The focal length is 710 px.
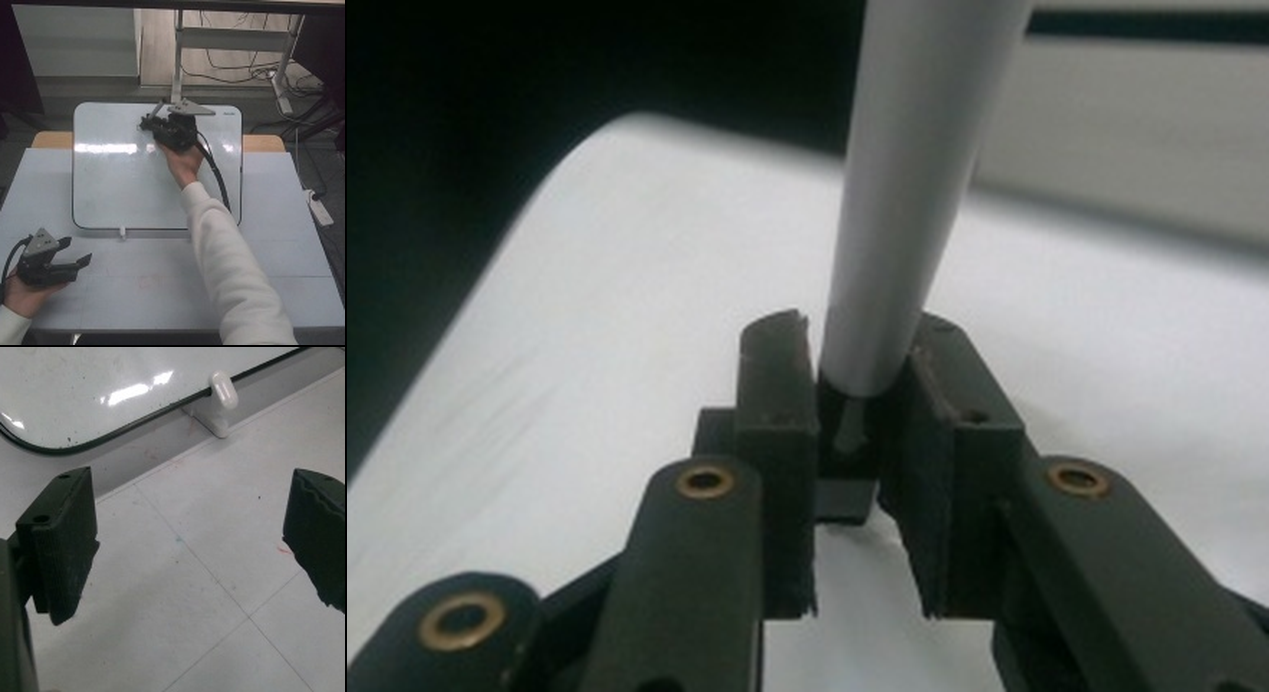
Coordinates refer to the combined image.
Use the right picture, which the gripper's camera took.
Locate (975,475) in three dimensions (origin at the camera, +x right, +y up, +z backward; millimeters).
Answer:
(18, -14, -76)

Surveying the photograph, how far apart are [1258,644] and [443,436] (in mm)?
198

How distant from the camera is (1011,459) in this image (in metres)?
0.076

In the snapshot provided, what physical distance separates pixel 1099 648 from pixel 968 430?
0.025m

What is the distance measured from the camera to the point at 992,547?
0.078 meters

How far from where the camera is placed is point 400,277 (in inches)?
20.43

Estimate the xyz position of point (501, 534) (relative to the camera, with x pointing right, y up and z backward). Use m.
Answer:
(-0.073, -0.045, -0.166)

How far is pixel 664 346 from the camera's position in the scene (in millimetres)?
163

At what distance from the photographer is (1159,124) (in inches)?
44.69

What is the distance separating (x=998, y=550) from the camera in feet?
0.256

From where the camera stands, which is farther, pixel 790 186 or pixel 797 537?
pixel 790 186

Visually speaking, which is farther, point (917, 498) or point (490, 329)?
point (490, 329)

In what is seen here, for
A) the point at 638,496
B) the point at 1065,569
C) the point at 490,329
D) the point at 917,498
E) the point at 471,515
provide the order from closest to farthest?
the point at 1065,569, the point at 917,498, the point at 638,496, the point at 471,515, the point at 490,329

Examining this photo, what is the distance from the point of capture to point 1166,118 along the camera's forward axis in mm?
1128

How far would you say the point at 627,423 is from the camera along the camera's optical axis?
0.522ft

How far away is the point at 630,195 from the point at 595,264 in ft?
0.072

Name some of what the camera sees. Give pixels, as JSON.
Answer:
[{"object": "grey marker", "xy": [917, 154]}]

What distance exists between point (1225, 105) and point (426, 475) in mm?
1259
